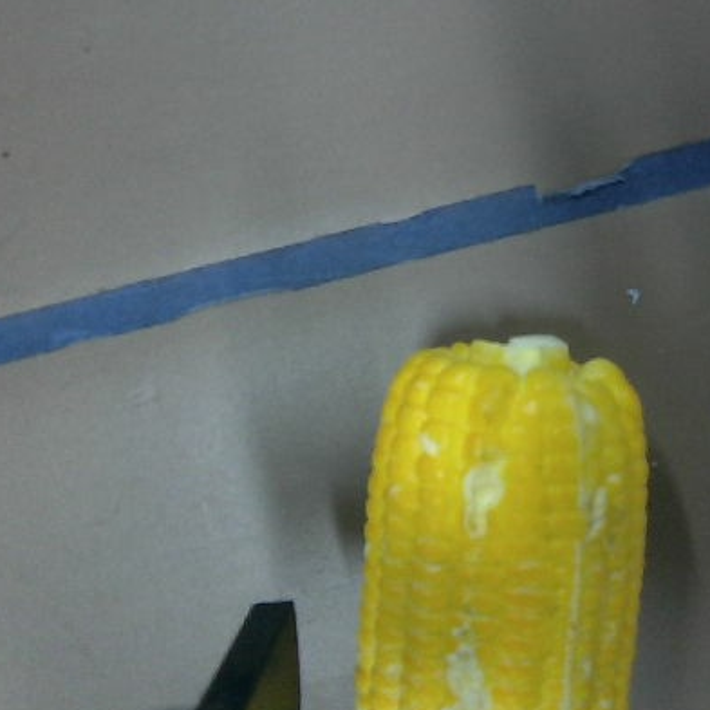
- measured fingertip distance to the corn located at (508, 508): 3.7 cm
